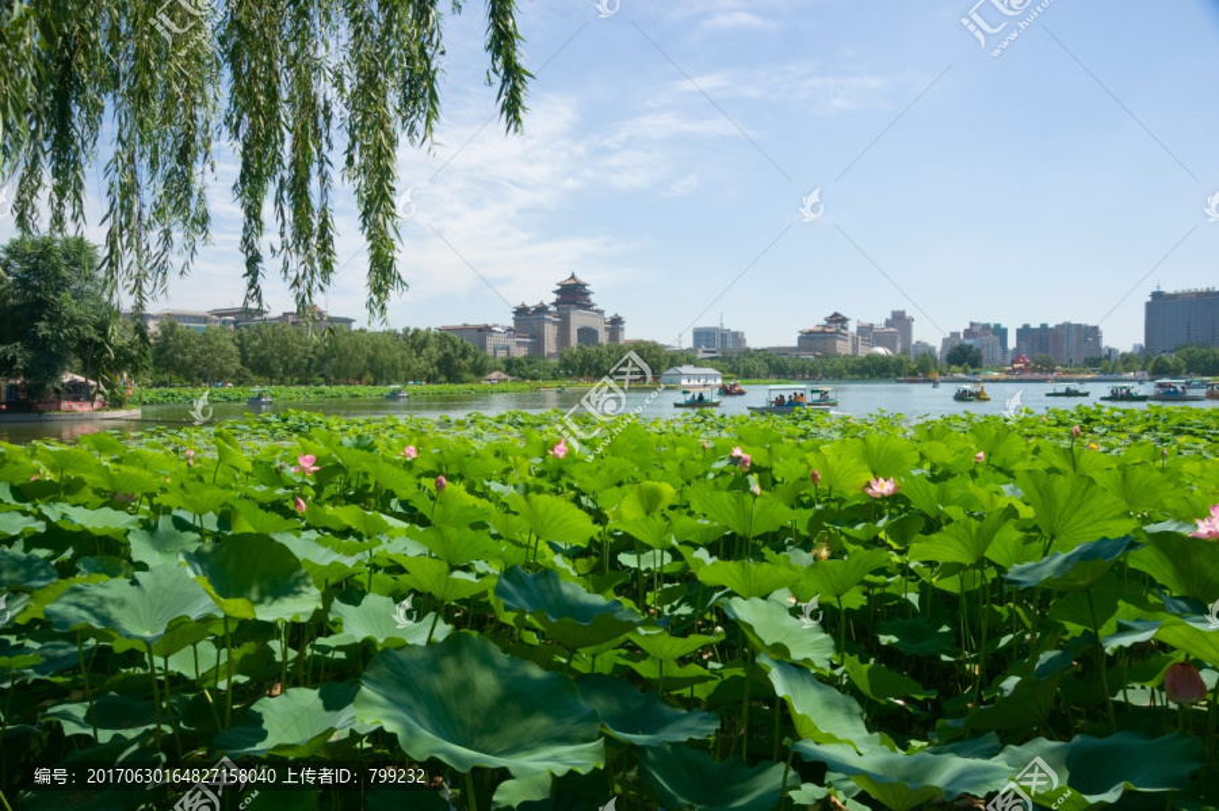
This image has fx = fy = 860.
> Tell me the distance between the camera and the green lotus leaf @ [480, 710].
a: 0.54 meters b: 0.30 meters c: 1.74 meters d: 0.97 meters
c
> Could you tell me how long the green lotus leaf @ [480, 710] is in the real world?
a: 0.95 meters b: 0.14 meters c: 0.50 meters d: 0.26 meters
c
